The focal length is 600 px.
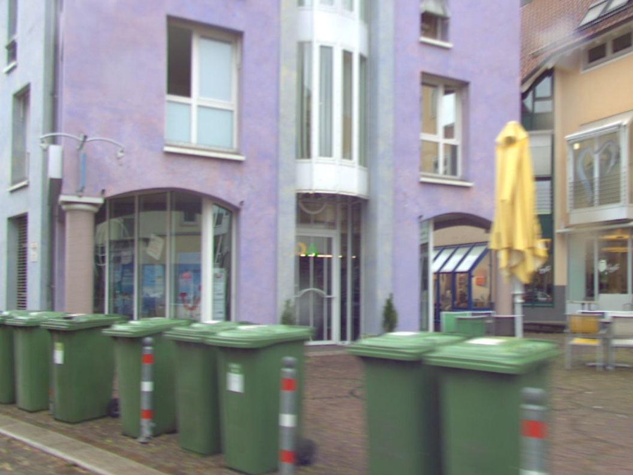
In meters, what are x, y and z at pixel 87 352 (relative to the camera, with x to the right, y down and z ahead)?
(-2.29, 1.13, 6.17)

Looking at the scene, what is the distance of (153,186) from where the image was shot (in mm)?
10028

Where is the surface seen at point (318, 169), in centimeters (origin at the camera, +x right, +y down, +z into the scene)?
(7, -125, 1136)

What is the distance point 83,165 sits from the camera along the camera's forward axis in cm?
952

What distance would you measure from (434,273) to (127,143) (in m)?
6.56

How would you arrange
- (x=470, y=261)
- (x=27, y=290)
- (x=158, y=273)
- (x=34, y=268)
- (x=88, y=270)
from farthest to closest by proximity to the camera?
(x=470, y=261) > (x=27, y=290) > (x=34, y=268) > (x=158, y=273) > (x=88, y=270)

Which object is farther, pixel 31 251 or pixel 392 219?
pixel 31 251

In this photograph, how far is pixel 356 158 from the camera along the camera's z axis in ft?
38.4

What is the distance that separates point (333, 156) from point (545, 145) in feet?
37.8

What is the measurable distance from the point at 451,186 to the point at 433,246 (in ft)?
4.24

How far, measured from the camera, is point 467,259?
21.6 meters

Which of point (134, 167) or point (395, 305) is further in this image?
point (395, 305)

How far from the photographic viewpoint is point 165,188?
10.3 meters

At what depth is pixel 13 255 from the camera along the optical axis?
49.1 feet

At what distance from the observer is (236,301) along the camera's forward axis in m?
10.7

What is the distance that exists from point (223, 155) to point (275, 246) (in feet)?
5.80

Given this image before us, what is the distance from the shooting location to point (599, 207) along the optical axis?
17.7 metres

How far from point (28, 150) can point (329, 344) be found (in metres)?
7.82

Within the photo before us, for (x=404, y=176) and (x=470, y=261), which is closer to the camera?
(x=404, y=176)

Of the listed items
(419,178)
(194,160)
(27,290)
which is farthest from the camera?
(27,290)

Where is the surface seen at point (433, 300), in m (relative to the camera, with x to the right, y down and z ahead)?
(2.52, 1.32, 12.57)

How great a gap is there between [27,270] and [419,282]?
9621mm

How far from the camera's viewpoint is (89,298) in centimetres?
964
